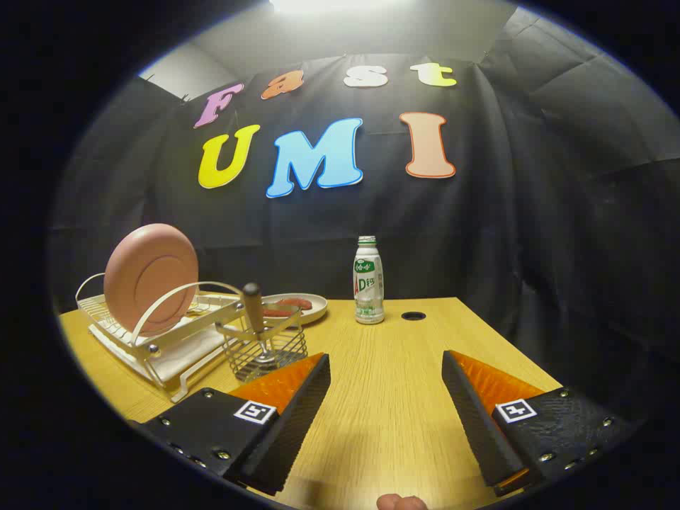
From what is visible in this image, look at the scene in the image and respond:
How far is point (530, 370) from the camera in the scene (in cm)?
16.4

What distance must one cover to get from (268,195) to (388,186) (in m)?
0.401

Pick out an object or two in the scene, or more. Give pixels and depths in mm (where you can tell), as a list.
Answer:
- basket [268,352]
- plate [151,278]
- dish rack [140,333]
- spoon [254,312]: 199 mm

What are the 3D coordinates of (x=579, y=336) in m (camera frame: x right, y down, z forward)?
(0.542, 0.220, 0.285)

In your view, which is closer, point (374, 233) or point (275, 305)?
point (275, 305)

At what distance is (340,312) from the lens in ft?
1.716

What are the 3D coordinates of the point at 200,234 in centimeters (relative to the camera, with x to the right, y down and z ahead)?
(-57.1, -9.9, 80.9)

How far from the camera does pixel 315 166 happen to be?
0.702 meters

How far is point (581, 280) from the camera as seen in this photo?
1.027 ft

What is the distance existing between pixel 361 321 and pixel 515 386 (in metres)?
0.372

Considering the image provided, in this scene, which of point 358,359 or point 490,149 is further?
point 490,149

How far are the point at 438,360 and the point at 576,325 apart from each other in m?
0.432

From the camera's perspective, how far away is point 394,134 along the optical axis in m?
0.636

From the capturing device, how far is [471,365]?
0.337 feet

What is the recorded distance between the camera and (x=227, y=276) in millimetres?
780

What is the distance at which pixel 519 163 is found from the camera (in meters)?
0.519

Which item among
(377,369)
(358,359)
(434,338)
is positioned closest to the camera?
(377,369)

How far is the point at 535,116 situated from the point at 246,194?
103.6 cm
